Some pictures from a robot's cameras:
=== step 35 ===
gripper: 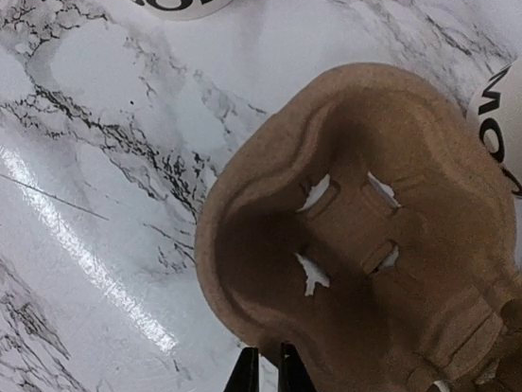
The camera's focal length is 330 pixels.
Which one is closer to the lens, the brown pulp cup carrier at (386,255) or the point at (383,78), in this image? the point at (383,78)
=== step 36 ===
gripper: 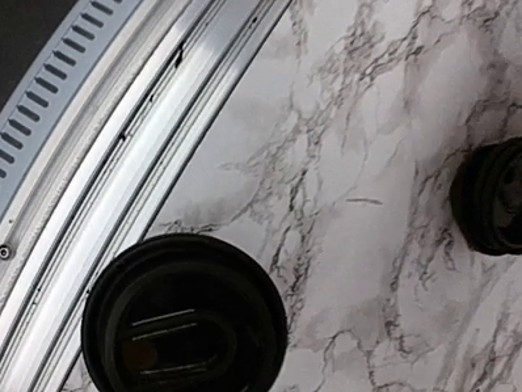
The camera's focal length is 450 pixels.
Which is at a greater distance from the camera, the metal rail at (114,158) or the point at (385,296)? the point at (385,296)
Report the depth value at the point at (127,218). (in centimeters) 28 cm
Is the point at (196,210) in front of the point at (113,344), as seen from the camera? no
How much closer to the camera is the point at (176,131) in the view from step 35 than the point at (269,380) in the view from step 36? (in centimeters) 4 cm
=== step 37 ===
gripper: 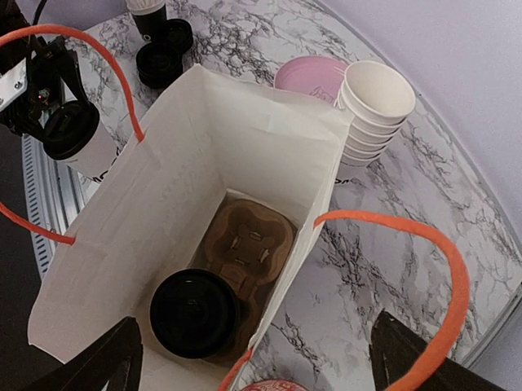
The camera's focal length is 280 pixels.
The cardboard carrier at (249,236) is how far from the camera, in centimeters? 38 cm
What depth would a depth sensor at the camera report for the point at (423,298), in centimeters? 37 cm
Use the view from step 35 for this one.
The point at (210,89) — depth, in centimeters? 14 cm
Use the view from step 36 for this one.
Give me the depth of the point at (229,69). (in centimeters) 30 cm
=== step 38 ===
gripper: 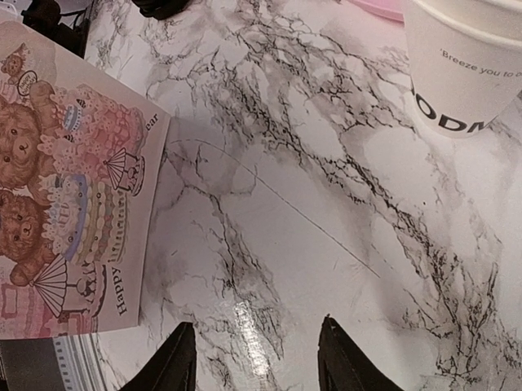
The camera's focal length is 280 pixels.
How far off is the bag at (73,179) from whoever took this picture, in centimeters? 17 cm
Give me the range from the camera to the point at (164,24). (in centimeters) 33 cm
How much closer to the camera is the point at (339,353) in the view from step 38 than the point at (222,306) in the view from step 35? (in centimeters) 3 cm
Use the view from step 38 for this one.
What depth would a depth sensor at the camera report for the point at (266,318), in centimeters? 18 cm
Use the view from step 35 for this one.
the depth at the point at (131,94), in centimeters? 14 cm
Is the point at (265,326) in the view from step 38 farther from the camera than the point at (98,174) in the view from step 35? yes
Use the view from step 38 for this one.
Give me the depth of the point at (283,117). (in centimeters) 21 cm
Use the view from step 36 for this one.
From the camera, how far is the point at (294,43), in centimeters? 32 cm
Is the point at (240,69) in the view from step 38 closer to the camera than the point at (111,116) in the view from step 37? yes
